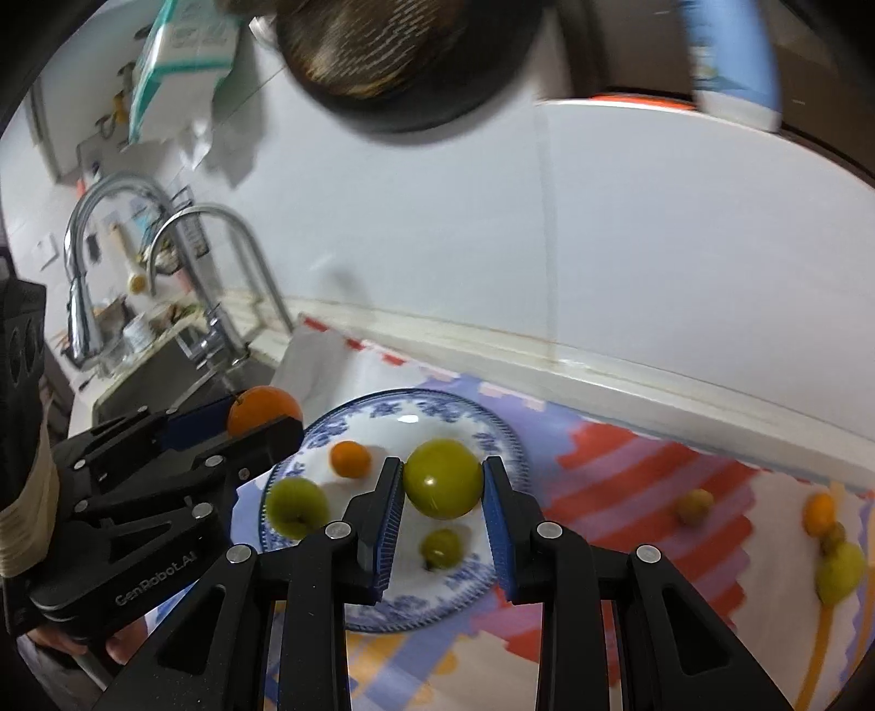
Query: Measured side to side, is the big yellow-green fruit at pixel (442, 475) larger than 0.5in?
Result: Yes.
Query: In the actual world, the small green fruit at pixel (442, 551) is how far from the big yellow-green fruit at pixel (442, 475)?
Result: 4.4in.
